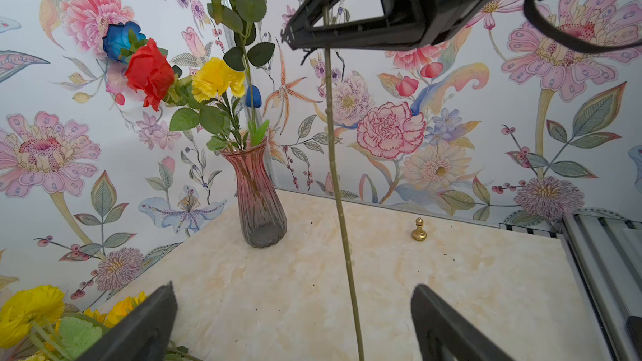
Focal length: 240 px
Hauling the pink vase at (x=262, y=215) over to the gold pawn at (x=418, y=233), which side of the pink vase at (x=262, y=215) is the trailing side, left or right?

left

If the picture were reflected across its vertical centre line, is the pink vase at (x=262, y=215) then to the right or left of the yellow pompom flower at (x=37, y=305)?

left

Advising a photographer using on-camera flash on two matching objects: which risks being underexposed, the gold pawn at (x=418, y=233) or the yellow pompom flower at (x=37, y=305)?

the gold pawn

Suppose a cable pulls the pink vase at (x=262, y=215) and the ruffled yellow flower at (x=217, y=78) toward the lens at the same speed. Does the pink vase at (x=262, y=215) arrive first?

no

If the gold pawn at (x=418, y=233) were put where the yellow pompom flower at (x=37, y=305) is and the yellow pompom flower at (x=37, y=305) where the gold pawn at (x=418, y=233) is, would the yellow pompom flower at (x=37, y=305) be moving toward the camera?

no

If a fog effect that thickens with distance were added to this image, which of the ruffled yellow flower at (x=217, y=78) or the pink vase at (x=262, y=215) would look more washed out?

the pink vase

